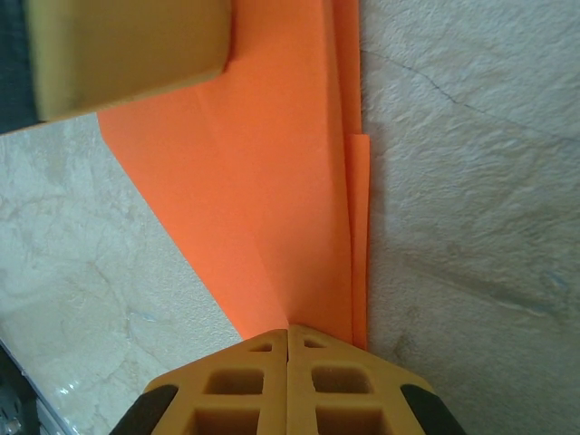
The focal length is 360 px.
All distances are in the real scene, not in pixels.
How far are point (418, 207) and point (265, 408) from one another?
0.04 metres

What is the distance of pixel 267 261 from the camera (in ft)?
0.29

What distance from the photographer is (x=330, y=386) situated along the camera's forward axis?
73 millimetres

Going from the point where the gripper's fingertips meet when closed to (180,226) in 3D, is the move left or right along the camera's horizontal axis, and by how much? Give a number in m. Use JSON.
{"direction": "left", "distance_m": 0.034}

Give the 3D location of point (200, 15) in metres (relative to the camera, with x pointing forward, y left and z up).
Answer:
(0.066, 0.016, 0.037)

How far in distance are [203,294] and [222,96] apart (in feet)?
0.20

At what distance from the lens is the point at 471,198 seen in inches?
2.43

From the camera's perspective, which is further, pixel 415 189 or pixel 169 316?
pixel 169 316

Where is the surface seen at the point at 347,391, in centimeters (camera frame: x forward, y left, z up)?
(7.3, -1.2, -3.6)

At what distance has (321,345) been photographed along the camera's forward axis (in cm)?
7.9

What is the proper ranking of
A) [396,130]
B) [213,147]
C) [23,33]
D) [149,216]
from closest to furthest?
[23,33]
[396,130]
[213,147]
[149,216]

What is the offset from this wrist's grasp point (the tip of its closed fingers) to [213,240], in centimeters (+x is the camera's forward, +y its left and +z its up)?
(0.8, 2.2, 2.7)

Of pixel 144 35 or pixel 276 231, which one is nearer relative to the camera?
pixel 144 35

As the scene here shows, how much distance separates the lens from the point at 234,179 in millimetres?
89

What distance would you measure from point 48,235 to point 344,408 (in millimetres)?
180

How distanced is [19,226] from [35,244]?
0.02 meters

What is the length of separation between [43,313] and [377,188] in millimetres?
227

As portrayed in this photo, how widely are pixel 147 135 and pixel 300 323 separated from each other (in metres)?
0.07

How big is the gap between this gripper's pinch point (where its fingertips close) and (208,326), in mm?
35

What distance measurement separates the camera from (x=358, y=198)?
7.3cm

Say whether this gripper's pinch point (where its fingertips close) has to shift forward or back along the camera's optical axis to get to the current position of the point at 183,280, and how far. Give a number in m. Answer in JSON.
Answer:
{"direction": "forward", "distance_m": 0.025}

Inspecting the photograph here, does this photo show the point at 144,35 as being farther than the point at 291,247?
No

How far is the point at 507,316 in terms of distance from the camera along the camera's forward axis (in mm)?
62

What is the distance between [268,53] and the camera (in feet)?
0.24

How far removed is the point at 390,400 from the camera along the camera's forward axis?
0.194 ft

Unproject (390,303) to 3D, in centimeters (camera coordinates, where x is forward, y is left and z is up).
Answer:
(7.5, -2.2, -1.9)

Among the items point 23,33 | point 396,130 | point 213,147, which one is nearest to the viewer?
point 23,33
